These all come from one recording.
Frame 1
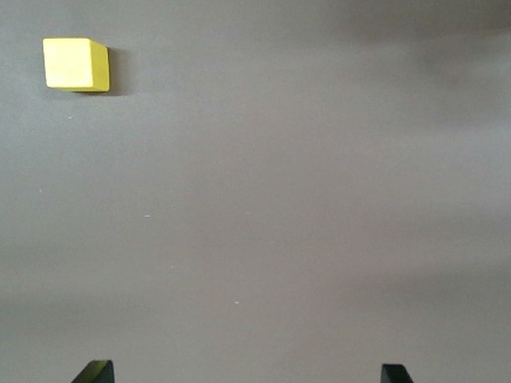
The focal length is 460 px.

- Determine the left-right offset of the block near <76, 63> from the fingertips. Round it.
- Close to 0.20 meters to the left.
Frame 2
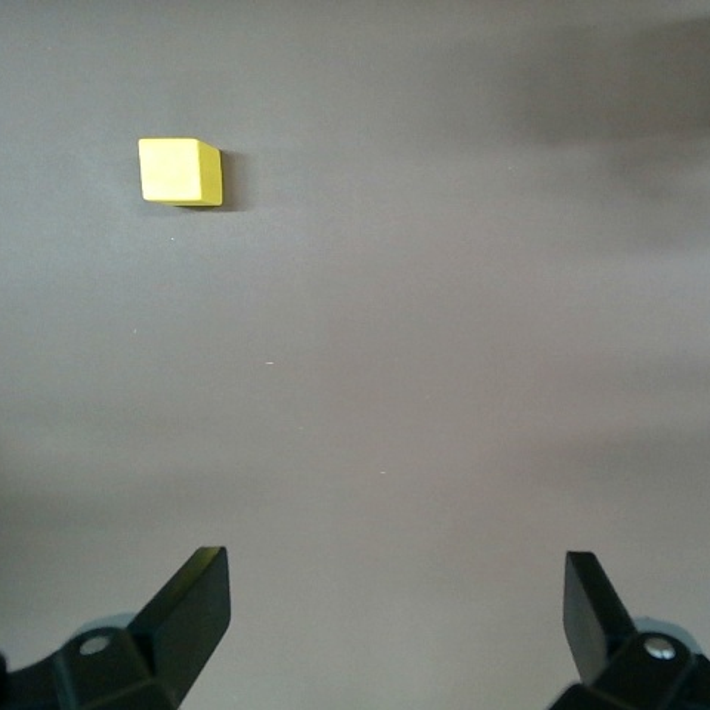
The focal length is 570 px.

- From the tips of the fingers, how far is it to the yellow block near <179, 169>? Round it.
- About 0.42 meters from the yellow block near <179, 169>.
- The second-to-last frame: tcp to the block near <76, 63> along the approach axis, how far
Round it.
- About 0.33 meters, forward only.
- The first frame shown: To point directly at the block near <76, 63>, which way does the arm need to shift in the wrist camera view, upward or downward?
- The answer is up.
